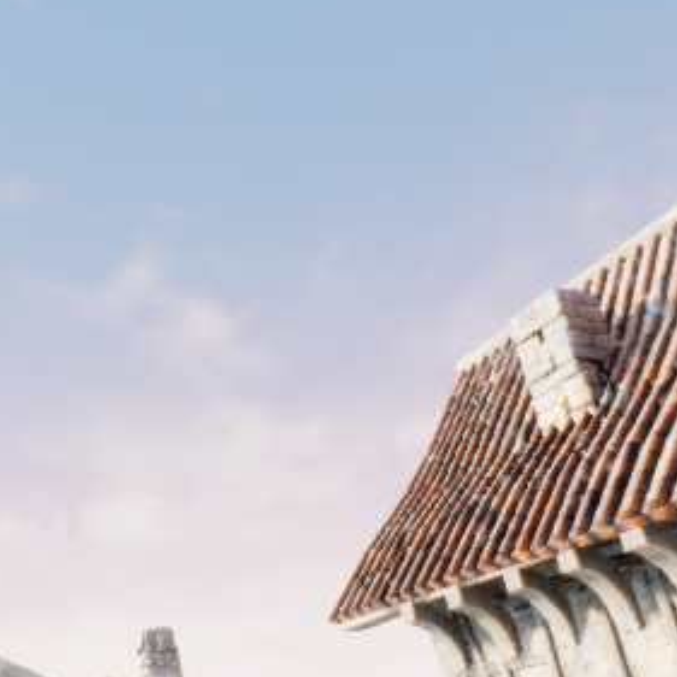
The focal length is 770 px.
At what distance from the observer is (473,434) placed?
7697 millimetres

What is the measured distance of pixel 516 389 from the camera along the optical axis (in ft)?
25.5

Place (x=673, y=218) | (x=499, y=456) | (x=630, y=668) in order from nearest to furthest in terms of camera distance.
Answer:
1. (x=630, y=668)
2. (x=499, y=456)
3. (x=673, y=218)

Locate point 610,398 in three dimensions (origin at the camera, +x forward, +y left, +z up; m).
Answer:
(6.33, -2.04, -0.52)

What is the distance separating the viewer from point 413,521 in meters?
7.17

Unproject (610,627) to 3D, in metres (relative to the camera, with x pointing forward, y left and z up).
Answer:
(5.16, -1.74, -1.93)

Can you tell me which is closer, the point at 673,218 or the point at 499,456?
the point at 499,456

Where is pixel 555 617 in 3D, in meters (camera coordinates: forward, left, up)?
(5.43, -1.47, -1.98)

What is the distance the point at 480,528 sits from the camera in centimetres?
592

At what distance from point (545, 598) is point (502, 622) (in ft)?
1.71

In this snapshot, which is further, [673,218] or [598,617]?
[673,218]

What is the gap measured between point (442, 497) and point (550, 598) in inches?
70.5

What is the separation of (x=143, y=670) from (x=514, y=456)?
26.3ft

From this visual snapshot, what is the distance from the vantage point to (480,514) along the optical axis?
617 cm

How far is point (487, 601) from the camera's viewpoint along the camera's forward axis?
19.0 feet

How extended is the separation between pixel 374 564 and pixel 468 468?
1.26 metres

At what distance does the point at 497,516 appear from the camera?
598 centimetres

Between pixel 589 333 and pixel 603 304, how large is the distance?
3.18 ft

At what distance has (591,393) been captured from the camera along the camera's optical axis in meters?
6.45

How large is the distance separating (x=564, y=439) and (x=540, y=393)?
58 centimetres

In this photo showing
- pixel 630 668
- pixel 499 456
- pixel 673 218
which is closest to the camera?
pixel 630 668

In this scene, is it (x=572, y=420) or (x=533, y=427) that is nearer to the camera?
(x=572, y=420)

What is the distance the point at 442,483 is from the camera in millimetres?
7554
